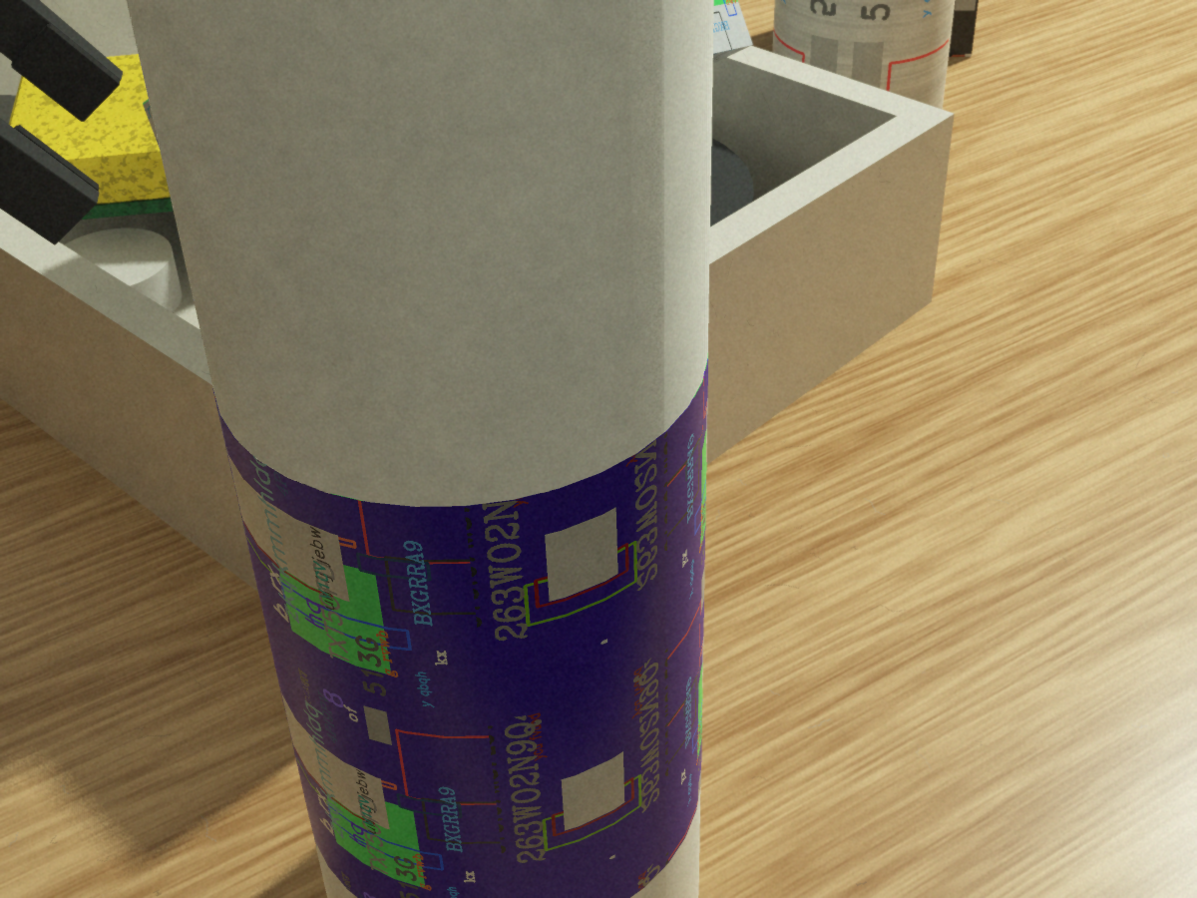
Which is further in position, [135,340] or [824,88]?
[824,88]

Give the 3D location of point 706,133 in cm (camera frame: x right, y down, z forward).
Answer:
(1.7, -4.9, 24.1)

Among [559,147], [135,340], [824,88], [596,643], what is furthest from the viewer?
[824,88]

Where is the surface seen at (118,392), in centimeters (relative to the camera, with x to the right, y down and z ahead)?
(-14.2, -1.7, 46.0)

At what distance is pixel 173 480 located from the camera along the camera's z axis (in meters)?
0.462

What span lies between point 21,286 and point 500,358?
297mm

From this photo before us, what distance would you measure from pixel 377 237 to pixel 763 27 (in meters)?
0.595

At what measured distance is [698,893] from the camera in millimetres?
369

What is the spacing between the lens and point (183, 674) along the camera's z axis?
0.431m

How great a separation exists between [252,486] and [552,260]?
0.074 m

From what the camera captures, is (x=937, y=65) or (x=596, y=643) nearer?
(x=596, y=643)

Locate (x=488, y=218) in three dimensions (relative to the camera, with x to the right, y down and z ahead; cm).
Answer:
(-1.5, -3.2, 21.3)

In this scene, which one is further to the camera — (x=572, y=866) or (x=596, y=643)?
(x=572, y=866)

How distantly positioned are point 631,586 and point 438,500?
1.72 inches

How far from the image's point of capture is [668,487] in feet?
0.871

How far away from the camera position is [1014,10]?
77.7cm

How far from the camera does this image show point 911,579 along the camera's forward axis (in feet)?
1.486

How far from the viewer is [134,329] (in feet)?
1.420

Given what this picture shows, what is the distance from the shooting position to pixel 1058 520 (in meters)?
0.472

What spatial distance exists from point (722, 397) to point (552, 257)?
27.1 cm

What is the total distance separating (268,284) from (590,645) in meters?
0.087

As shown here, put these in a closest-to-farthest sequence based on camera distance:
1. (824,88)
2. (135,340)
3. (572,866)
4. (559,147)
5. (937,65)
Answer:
(559,147) < (572,866) < (135,340) < (824,88) < (937,65)

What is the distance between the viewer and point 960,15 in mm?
722
